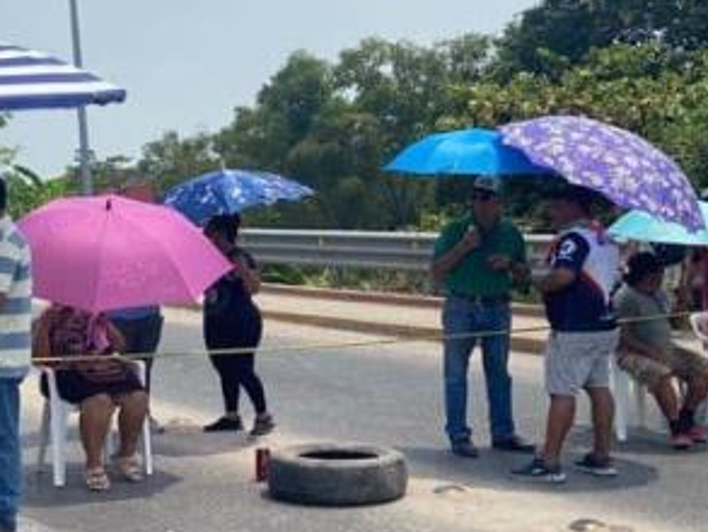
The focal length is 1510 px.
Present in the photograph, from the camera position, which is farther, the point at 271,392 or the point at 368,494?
the point at 271,392

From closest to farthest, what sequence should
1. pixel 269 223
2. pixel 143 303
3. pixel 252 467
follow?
pixel 143 303 → pixel 252 467 → pixel 269 223

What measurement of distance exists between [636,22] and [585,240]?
979 inches

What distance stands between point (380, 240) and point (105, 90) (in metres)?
12.0

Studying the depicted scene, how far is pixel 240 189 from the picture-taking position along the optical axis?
32.1ft

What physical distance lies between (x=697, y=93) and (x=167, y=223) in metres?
14.8

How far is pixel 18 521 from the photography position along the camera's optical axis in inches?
288

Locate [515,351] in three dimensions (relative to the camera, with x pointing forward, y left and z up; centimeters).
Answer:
(1434, -153, -81)

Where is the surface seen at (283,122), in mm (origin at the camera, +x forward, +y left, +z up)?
(46661, 2179, 4476)

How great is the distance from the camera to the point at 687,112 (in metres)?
20.5

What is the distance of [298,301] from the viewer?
63.4 ft

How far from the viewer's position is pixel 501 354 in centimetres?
925

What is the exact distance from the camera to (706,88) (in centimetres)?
2118

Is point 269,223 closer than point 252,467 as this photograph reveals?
No

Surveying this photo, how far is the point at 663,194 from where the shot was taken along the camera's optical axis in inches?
312

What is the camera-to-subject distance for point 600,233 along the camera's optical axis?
8.68 metres

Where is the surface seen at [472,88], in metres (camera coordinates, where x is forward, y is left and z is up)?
(25.50, -2.01, 3.02)

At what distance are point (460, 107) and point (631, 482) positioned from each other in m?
23.1

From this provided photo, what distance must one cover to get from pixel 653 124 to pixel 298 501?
1447 cm

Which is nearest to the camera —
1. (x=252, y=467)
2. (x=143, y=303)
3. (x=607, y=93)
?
(x=143, y=303)

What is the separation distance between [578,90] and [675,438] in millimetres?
15011

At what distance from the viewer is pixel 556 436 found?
8215mm

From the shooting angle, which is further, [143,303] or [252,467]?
[252,467]
